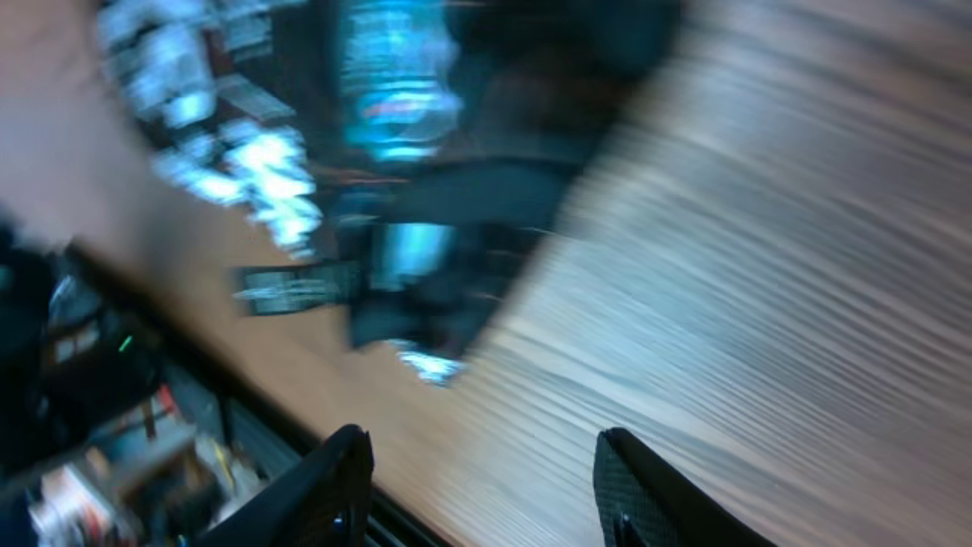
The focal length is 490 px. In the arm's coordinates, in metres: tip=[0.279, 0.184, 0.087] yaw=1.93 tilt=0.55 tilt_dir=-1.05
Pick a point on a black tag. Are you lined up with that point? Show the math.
Black tag: at (292, 294)
Going straight down, the gripper lands at: (630, 254)
Gap right in the image ≈ -0.185 m
Gap up in the image ≈ -0.074 m
Image right, in the arm's axes = (cos(yaw), sin(yaw)) = (cos(1.93), sin(1.93)) = (-0.352, 0.936)
Image up, in the arm's axes = (-sin(yaw), cos(yaw)) = (-0.936, -0.352)
Move = gap right · image right + gap up · image up = -0.185 · (-0.352, 0.936) + (-0.074) · (-0.936, -0.352) = (0.134, -0.147) m
Goal = tip + move = (0.279, 0.184) + (0.134, -0.147) = (0.413, 0.037) m
Length of the move = √(0.134² + (-0.147)²) = 0.199 m
Lined up (within 0.02 m)? 0.199 ≥ 0.02, so no
